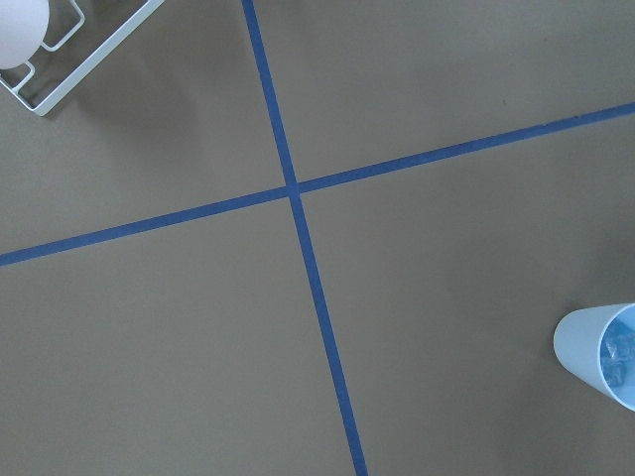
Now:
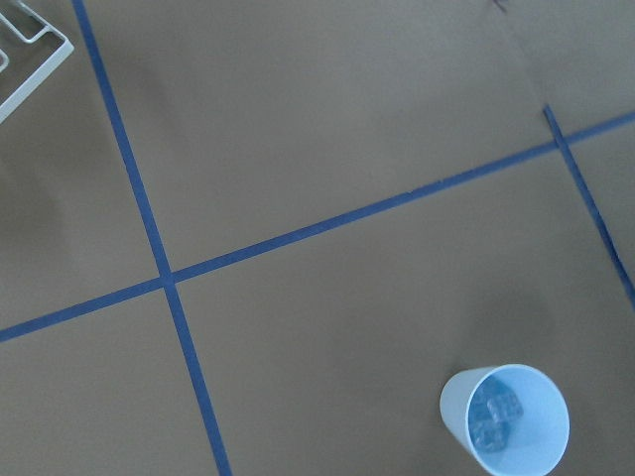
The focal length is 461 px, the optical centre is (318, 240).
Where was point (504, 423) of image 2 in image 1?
[622, 362]
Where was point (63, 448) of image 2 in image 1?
[190, 335]
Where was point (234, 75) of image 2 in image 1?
out of view
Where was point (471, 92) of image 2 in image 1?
[623, 23]
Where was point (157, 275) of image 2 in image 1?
[283, 184]
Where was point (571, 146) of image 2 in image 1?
out of view
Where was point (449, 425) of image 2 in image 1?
[564, 358]
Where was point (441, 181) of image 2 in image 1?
[579, 116]
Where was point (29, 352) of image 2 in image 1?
[162, 244]
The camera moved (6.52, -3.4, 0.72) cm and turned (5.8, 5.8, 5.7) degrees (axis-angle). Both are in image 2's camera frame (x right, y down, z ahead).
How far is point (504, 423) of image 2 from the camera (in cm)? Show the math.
Match in image 1: (622, 362)
Lens distortion: small
Corrected for the turn = (622, 362) rotated by (-5.8, -5.8, -5.7) degrees = (579, 376)
Parallax in x = 579 − 504 = 75 px
Pixels from centre = 579 − 318 = 261 px
Depth = (focal length × move right − pixels from centre × move ahead) ÷ parallax = (461 × 6.52 − 261 × 0.72) ÷ 75 = (3005.72 − 187.92) ÷ 75 = 2817.8 ÷ 75 = 37.6 cm
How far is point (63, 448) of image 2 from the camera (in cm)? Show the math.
Match in image 1: (190, 335)
Lens distortion: small
Corrected for the turn = (190, 335) rotated by (-5.8, -5.8, -5.7) degrees = (147, 405)
Parallax in x = 147 − 63 = 84 px
Pixels from centre = 147 − 318 = -171 px
Depth = (focal length × move right − pixels from centre × move ahead) ÷ parallax = (461 × 6.52 − (-171) × 0.72) ÷ 84 = (3005.72 − (-123.12)) ÷ 84 = 3128.84 ÷ 84 = 37.2 cm
